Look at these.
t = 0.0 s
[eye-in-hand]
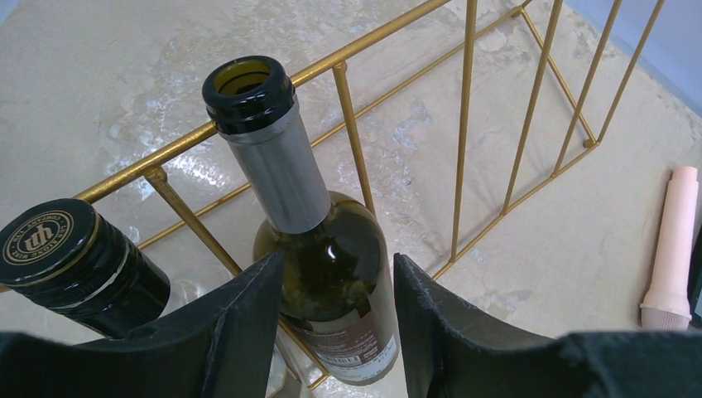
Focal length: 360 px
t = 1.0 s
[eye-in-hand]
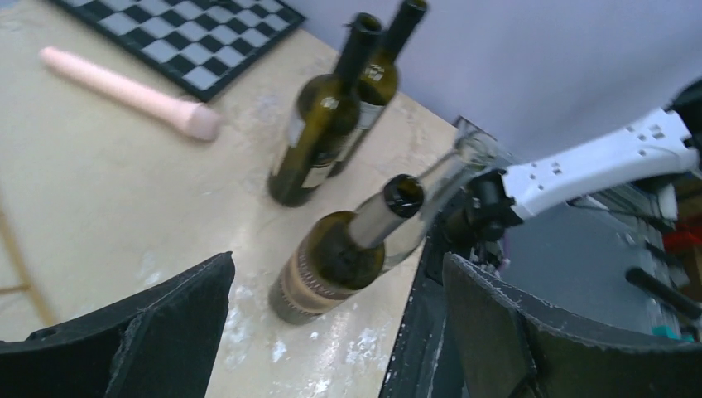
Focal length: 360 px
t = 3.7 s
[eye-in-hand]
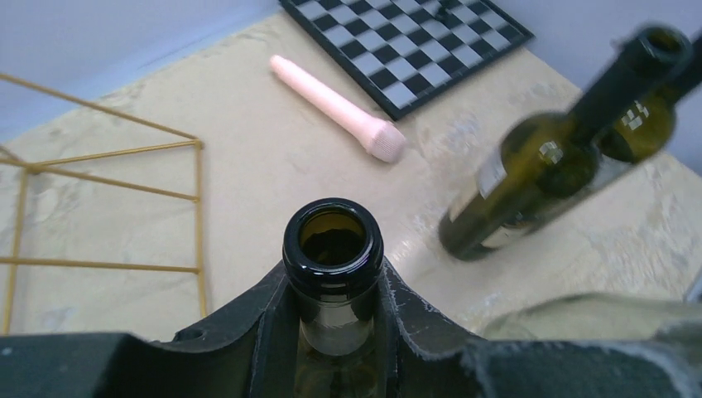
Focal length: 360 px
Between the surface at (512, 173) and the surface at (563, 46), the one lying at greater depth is the surface at (563, 46).
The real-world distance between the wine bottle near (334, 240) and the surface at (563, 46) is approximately 63.8 cm.
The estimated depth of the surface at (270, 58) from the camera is 54.3 cm.
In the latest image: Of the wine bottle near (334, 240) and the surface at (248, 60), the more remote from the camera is the surface at (248, 60).
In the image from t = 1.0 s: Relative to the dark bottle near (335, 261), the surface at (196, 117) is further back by 18.5 cm.
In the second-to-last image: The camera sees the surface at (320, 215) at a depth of 53.6 cm.
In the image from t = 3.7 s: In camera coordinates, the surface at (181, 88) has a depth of 50.4 cm.
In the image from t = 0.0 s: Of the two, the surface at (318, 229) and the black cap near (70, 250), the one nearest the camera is the black cap near (70, 250).
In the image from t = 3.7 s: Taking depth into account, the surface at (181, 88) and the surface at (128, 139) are 10.3 cm apart.
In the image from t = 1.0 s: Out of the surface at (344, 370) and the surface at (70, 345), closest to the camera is the surface at (70, 345).
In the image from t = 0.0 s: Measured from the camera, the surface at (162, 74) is 31.9 cm away.
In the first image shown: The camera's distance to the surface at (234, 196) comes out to 33.2 cm.
